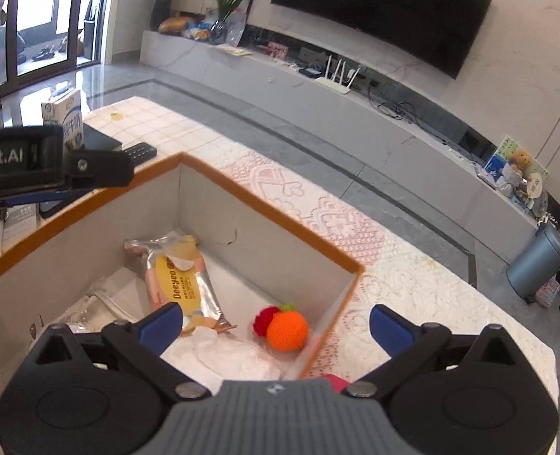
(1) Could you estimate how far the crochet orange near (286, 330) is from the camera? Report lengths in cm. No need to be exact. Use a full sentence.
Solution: In camera coordinates, the crochet orange near (286, 330) has a depth of 25 centimetres.
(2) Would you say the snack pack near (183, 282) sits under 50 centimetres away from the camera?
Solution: yes
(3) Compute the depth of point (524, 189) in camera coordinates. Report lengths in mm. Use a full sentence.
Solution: The camera is separated from point (524, 189) by 1220 millimetres.
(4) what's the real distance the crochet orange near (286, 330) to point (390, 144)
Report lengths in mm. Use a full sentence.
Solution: Between the crochet orange near (286, 330) and point (390, 144), the distance is 1419 millimetres.
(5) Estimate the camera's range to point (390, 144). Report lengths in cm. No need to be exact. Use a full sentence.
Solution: Measured from the camera, point (390, 144) is 143 centimetres away.
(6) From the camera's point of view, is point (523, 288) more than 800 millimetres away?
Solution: yes
